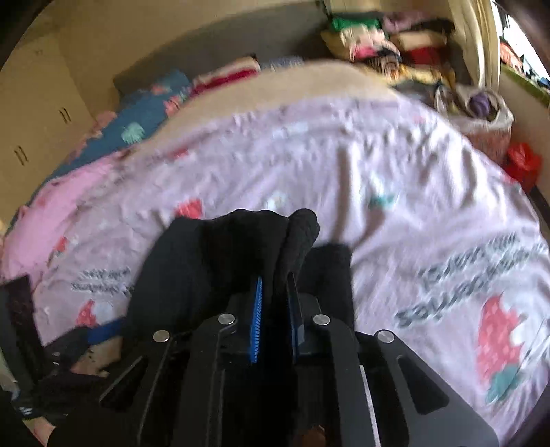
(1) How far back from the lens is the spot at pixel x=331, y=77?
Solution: That's 743 mm.
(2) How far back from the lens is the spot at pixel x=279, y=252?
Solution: That's 151 mm.
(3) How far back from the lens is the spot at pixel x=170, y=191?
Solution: That's 380 mm.
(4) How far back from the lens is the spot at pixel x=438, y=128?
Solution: That's 310 mm.
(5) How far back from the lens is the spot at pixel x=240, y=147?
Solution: That's 425 mm.
